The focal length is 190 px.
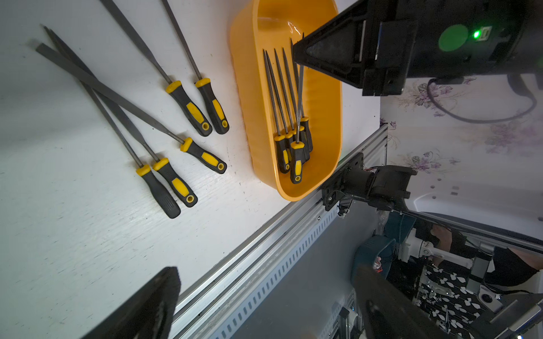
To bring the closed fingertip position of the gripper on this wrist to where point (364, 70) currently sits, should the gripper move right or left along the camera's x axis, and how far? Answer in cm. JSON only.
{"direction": "right", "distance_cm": 8.2}

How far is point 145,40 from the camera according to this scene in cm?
17.8

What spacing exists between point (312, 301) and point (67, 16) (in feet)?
2.038

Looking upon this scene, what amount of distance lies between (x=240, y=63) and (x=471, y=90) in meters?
0.635

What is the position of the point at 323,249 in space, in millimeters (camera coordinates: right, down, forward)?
(143, 200, 491)

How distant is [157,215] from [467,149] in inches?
30.88

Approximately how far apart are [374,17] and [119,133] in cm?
23.4

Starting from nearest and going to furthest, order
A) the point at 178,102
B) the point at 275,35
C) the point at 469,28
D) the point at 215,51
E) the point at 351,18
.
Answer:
1. the point at 469,28
2. the point at 351,18
3. the point at 178,102
4. the point at 215,51
5. the point at 275,35

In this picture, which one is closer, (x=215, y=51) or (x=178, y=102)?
(x=178, y=102)

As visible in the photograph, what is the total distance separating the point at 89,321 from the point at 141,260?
6.3cm

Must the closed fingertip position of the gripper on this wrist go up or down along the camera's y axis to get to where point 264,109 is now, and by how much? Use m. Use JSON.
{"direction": "up", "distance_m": 0.109}

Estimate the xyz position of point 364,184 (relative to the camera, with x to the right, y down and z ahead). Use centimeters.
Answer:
(22.0, 3.9, 43.8)

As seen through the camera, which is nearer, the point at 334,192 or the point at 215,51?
the point at 215,51

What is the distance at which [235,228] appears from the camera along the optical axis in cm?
28.9

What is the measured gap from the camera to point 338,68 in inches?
7.20

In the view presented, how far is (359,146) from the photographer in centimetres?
54.2

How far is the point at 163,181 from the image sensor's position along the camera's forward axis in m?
0.208

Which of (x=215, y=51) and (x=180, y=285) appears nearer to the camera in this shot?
(x=180, y=285)

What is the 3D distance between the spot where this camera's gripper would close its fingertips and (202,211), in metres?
0.174

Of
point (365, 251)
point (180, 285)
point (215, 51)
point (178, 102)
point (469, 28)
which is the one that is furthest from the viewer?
point (365, 251)

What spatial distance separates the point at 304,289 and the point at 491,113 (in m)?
0.636

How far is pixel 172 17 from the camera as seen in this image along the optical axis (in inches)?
7.39

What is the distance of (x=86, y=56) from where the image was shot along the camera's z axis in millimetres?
154

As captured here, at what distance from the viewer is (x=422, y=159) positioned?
25.20 inches

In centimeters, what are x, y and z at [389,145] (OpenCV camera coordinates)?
(44.4, -7.3, 69.7)

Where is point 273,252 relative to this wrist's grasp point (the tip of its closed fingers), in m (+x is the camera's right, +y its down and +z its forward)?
(0.009, 0.100, 0.263)

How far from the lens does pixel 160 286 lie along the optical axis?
80 mm
